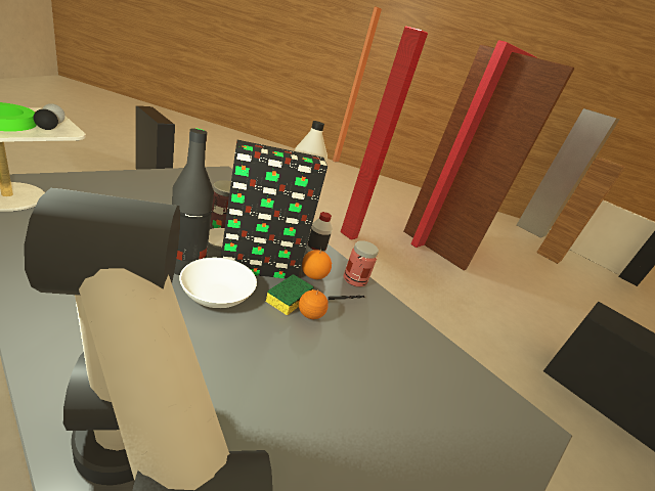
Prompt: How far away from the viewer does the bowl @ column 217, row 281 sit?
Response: roughly 78.8 cm

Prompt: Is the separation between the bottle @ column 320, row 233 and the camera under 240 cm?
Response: yes

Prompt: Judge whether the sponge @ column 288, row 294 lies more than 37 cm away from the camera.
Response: yes

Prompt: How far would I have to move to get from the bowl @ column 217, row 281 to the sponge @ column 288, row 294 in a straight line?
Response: roughly 15.5 cm

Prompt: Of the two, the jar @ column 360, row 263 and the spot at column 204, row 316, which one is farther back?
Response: the jar @ column 360, row 263

